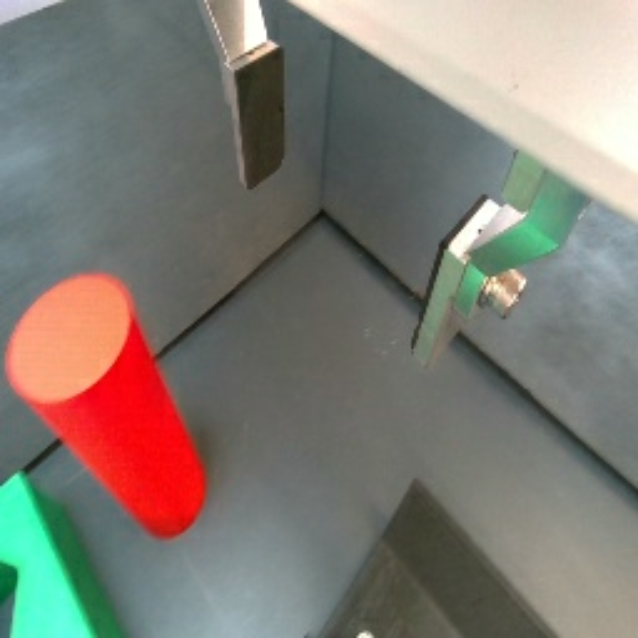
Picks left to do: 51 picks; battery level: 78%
> Depth reading at the cylinder located at <115, 409>? (Unit: centimetres) Round it. Use a full sentence.
Along the camera's viewing axis, the cylinder located at <115, 409> is 17 cm out.
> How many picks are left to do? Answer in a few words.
51 picks
> How much more remote from the camera is the point at <559, 557> than the point at <504, 267>? (Unit: centimetres) Round it. Use a full sentence.
The extra depth of the point at <559, 557> over the point at <504, 267> is 16 cm.
> Let me know the depth of the point at <183, 210>. (Unit: centimetres) Round it. Use a full sentence.
The range from the camera to the point at <183, 210> is 34 cm.
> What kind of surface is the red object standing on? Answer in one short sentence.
It is standing on a smooth, dark grey floor with matching walls around it.
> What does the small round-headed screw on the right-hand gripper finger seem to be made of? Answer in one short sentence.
It seems to be made of metal.
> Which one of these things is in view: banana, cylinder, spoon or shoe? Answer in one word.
Cylinder
> Please compute the straight-line distance between the point at <559, 557> and the cylinder located at <115, 409>. (Unit: centimetres) Round it. Use a full sentence.
The 3D distance between the point at <559, 557> and the cylinder located at <115, 409> comes to 29 cm.
